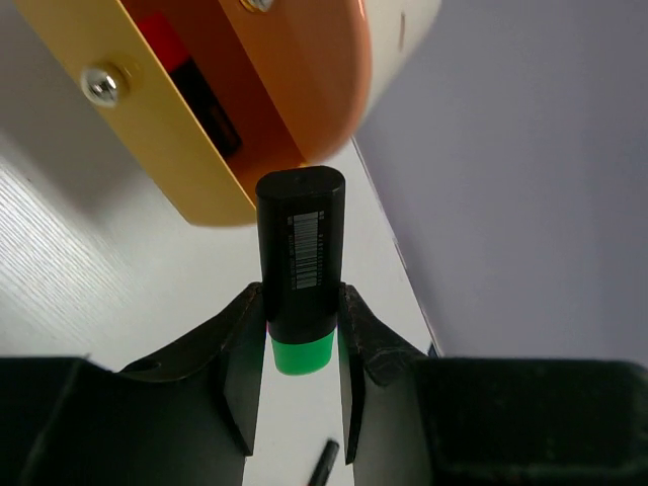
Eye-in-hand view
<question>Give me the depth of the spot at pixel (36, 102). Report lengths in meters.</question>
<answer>0.304 meters.</answer>
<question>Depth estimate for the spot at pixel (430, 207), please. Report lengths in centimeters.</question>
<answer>68.7 centimeters.</answer>
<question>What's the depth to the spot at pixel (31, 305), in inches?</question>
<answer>11.9 inches.</answer>
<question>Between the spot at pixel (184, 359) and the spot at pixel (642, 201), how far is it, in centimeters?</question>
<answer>63.6 centimeters.</answer>
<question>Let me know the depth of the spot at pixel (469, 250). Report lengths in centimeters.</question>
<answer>70.7 centimeters.</answer>
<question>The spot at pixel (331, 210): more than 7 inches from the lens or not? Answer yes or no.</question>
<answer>No.</answer>
